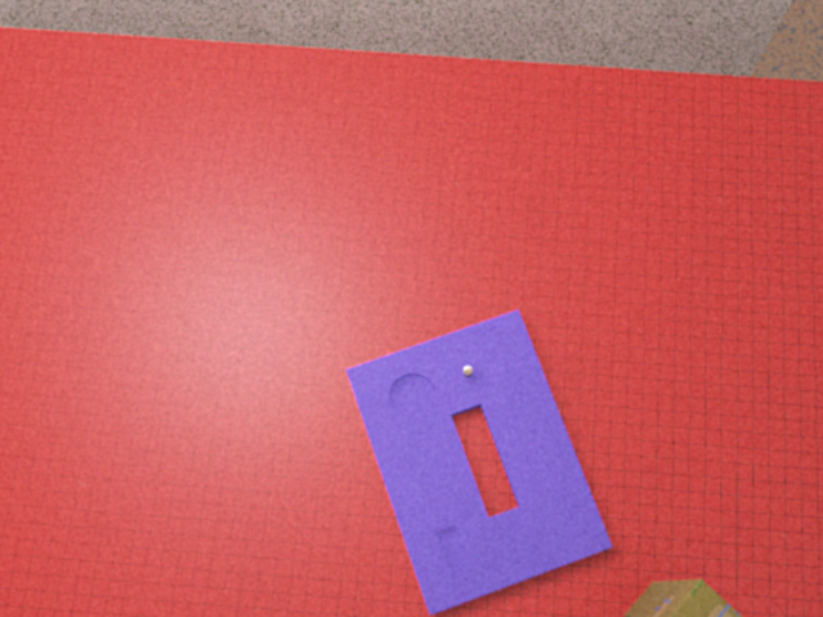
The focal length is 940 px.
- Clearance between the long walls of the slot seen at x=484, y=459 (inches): 1.0
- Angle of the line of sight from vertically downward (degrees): 17
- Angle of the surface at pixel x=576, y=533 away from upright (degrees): 90
